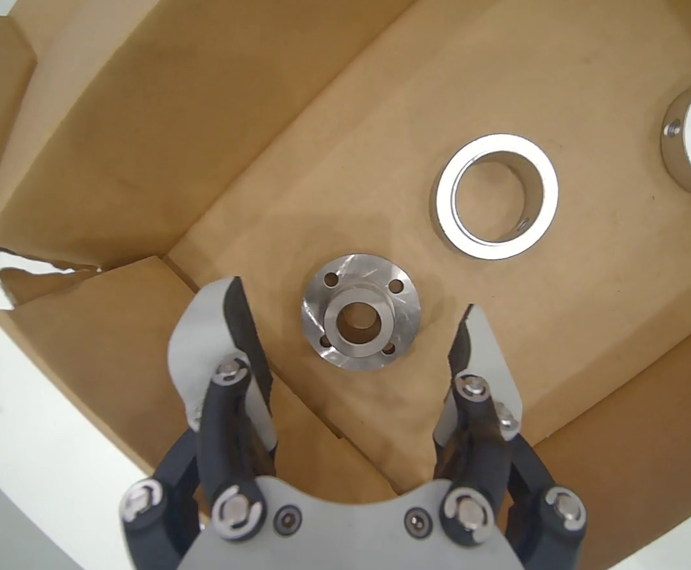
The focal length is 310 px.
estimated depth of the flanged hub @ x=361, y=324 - 150 mm
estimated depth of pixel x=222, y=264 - 153 mm
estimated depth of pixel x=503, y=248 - 127 mm
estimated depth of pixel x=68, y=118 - 88 mm
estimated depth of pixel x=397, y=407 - 154 mm
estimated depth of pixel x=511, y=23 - 126 mm
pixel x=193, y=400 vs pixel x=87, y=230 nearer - pixel x=193, y=400
